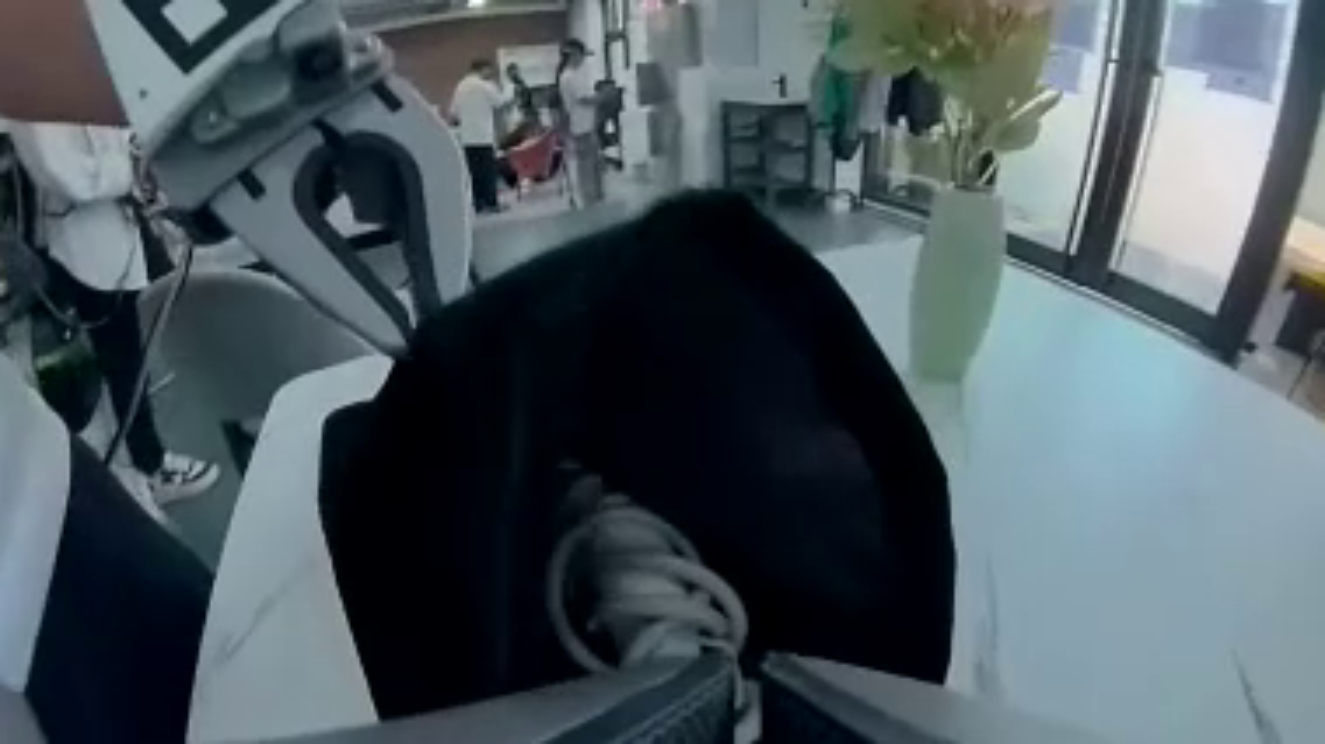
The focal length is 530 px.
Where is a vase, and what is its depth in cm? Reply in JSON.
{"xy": [959, 253], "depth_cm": 30.2}
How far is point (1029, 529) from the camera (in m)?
0.239
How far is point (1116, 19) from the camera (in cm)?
191.1
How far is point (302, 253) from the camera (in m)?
0.160
